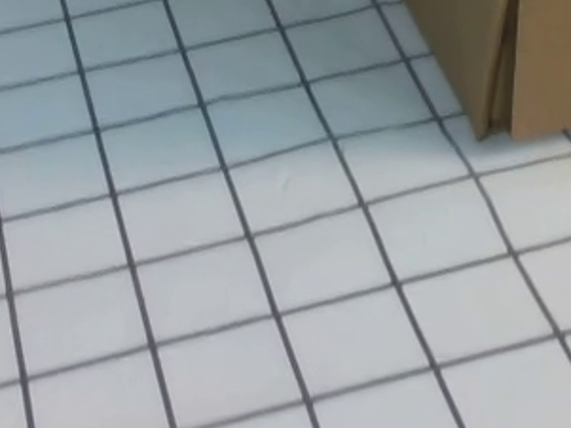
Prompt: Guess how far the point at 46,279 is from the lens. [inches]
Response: 16.8

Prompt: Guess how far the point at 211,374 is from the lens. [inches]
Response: 15.8

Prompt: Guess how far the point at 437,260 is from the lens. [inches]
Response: 16.8

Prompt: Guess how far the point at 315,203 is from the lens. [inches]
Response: 17.5

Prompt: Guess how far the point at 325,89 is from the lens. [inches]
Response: 19.0

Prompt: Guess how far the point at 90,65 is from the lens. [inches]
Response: 19.5

